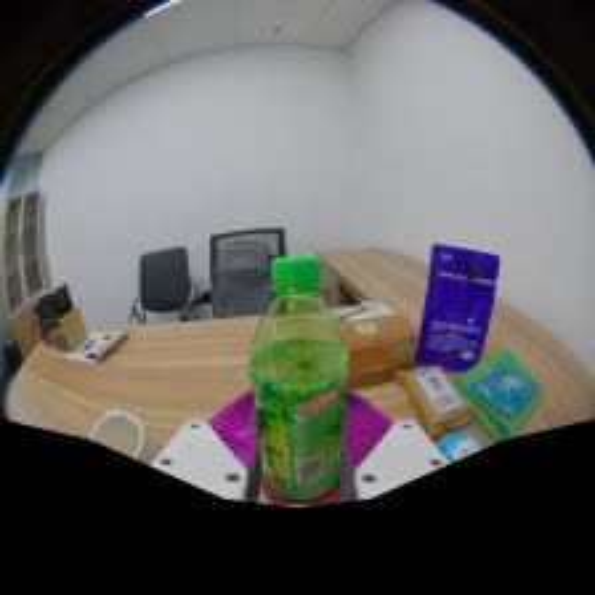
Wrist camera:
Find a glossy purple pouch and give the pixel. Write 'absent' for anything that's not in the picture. (458, 304)
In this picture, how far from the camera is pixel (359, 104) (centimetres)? 121.2
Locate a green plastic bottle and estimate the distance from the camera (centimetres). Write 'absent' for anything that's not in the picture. (298, 373), 9.3cm
